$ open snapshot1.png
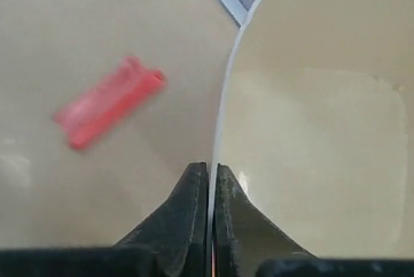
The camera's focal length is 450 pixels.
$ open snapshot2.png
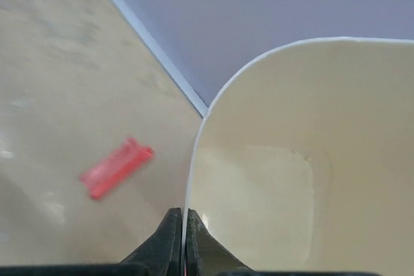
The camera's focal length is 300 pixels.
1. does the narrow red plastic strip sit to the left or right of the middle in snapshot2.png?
Left
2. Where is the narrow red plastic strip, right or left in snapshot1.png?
Left
